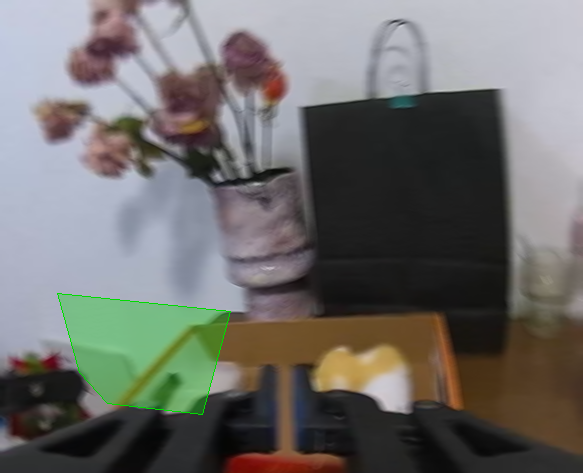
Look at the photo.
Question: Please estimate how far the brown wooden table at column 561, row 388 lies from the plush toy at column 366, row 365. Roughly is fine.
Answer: 0.23 metres

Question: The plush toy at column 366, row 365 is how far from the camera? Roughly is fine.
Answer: 0.41 metres

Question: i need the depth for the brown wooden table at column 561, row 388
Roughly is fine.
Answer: 0.37 metres

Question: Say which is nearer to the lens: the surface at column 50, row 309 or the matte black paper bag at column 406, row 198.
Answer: the matte black paper bag at column 406, row 198

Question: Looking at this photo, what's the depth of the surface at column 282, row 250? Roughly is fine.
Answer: 0.56 metres

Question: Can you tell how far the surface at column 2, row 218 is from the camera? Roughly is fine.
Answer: 1.02 metres

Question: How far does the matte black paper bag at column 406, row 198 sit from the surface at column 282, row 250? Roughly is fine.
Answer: 0.18 metres

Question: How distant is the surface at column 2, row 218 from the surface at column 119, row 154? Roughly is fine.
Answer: 0.84 metres

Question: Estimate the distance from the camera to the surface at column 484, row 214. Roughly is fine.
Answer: 0.43 metres

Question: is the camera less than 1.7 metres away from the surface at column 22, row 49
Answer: yes

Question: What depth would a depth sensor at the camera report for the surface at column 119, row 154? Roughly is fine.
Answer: 0.48 metres

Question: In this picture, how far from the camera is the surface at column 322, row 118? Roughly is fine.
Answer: 0.50 metres

